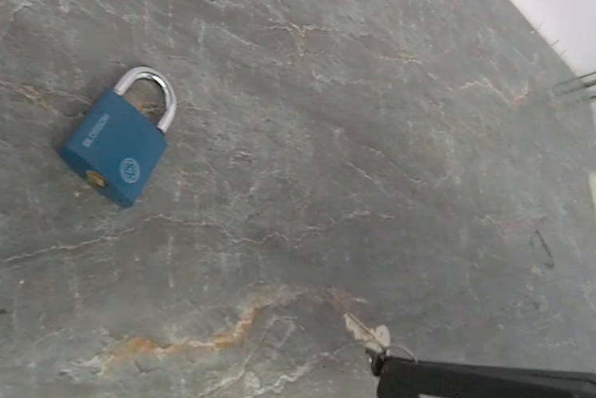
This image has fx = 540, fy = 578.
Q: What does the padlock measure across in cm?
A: The estimated width of the padlock is 3.6 centimetres.
